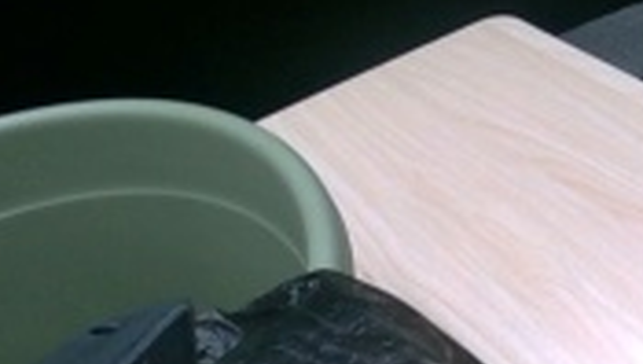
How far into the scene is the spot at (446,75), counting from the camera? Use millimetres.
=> The depth is 643 millimetres.
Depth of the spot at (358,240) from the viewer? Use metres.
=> About 0.50 metres.
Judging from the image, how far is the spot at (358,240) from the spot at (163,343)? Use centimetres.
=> About 42 centimetres apart.
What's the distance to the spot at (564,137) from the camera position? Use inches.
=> Roughly 21 inches.
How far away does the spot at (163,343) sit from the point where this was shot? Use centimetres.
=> About 8 centimetres.
